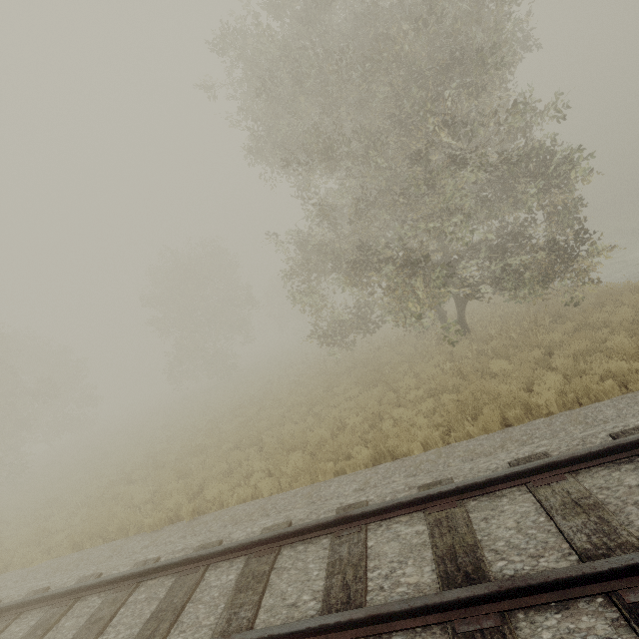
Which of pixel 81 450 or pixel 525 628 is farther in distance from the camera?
pixel 81 450

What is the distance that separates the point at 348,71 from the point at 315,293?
793 centimetres

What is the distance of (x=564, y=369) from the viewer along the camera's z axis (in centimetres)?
784

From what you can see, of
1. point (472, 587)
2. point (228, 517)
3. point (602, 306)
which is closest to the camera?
point (472, 587)

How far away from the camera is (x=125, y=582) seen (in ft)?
18.3

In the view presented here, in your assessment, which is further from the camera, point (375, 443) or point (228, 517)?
point (375, 443)

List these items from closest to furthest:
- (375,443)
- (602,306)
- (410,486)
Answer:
(410,486), (375,443), (602,306)

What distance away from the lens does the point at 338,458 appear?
8.18 metres

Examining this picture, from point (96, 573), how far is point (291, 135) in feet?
46.1

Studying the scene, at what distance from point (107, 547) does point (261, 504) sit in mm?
4298

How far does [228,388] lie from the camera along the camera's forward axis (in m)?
28.4

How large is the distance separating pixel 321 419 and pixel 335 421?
4.16 ft

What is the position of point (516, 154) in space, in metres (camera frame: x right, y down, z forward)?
(5.28, -4.42, 8.55)

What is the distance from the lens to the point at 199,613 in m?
4.37

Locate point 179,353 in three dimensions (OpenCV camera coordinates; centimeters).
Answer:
(-1302, 320, 2966)

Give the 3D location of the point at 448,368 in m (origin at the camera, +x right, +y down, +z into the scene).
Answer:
(4.05, 1.55, 10.02)

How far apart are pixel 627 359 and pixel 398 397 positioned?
5.48m

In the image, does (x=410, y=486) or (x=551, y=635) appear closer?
(x=551, y=635)

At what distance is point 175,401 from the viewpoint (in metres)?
32.9

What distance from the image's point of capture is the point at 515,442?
546 centimetres

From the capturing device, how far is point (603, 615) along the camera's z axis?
2641mm

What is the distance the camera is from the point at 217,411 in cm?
2122
